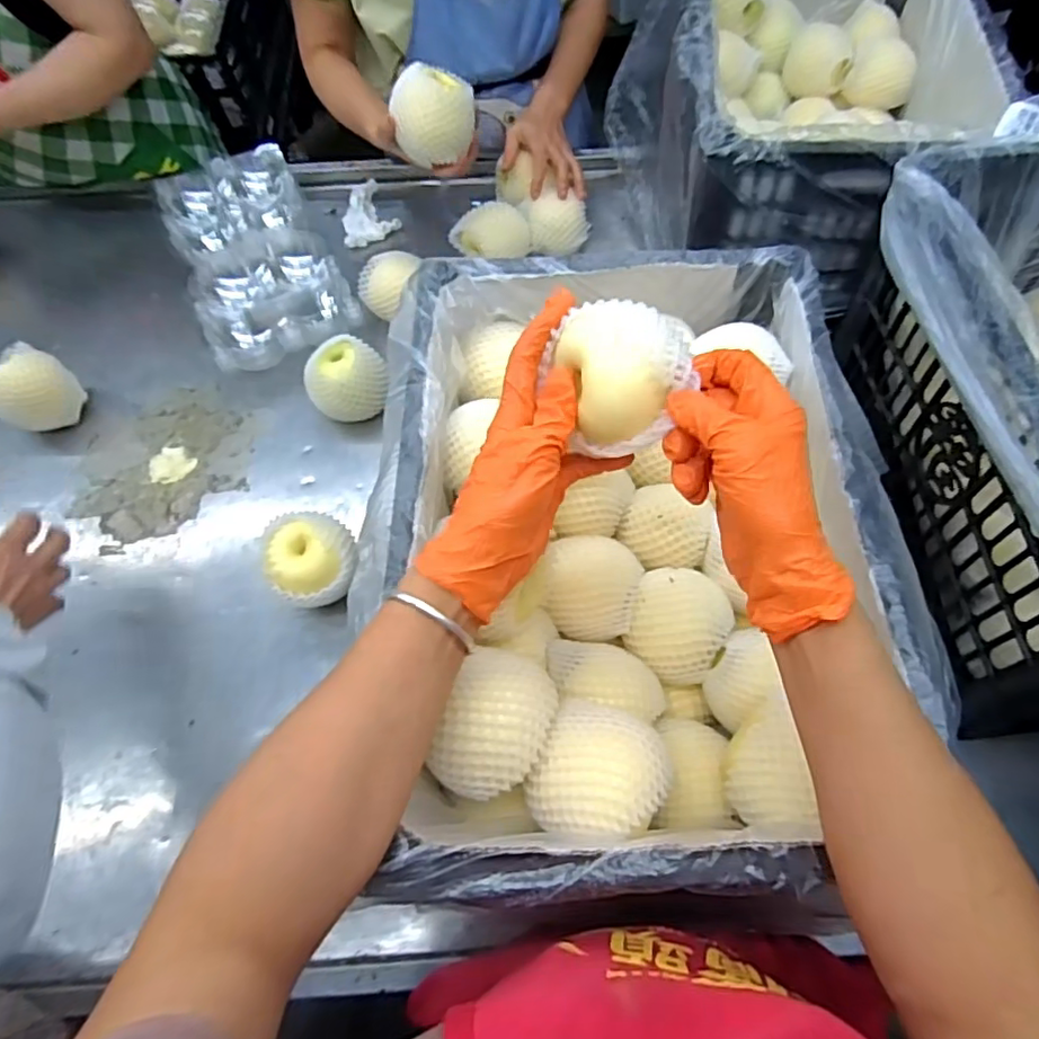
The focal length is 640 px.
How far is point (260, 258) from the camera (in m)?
0.871
